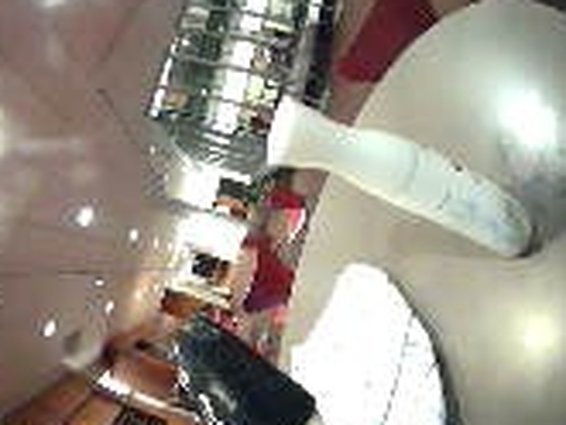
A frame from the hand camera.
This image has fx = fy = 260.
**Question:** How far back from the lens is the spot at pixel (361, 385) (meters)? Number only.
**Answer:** 0.34

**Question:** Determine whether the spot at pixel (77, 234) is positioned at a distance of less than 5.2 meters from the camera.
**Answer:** Yes

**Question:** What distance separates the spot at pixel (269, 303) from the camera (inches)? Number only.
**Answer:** 67

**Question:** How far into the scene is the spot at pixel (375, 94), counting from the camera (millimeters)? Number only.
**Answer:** 684

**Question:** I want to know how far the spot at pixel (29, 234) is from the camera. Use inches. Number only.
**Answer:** 73

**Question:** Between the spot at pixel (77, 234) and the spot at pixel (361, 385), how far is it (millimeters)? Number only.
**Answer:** 3639

